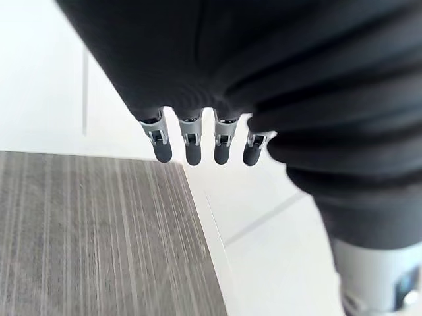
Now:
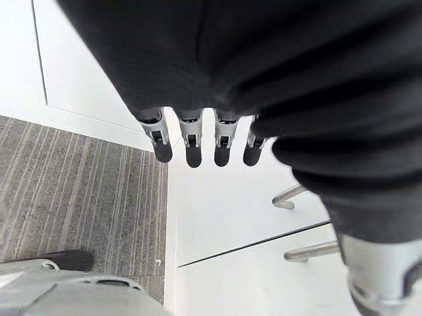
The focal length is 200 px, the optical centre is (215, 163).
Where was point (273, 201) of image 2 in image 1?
hidden
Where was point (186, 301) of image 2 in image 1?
[237, 267]
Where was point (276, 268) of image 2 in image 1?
[309, 212]
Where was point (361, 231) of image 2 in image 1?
on the gripper
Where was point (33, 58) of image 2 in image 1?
[79, 101]
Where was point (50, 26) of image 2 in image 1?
[99, 75]
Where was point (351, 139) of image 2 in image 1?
on the gripper
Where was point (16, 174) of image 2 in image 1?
[73, 201]
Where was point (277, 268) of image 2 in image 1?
[310, 212]
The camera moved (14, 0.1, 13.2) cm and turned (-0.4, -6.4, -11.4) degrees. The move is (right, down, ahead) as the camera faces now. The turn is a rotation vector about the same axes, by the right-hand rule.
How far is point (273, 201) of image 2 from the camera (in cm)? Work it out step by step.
In image 1: hidden, so can't triangulate
Depth ≈ 27.3 cm
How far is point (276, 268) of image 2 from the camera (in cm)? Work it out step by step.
In image 1: (309, 212)
Lens distortion: small
Without the rotation = (309, 212) rotated by (0.4, 6.4, 11.4) degrees = (325, 234)
Shift in x = 325 - 276 = 49 px
Pixels from centre = 325 - 215 = 110 px
Depth = (focal length × move right - pixels from centre × move ahead) / shift = (200 × 14 - 110 × 13.2) / 49 = (2800 - 1452) / 49 = 1348 / 49 = 27.5 cm
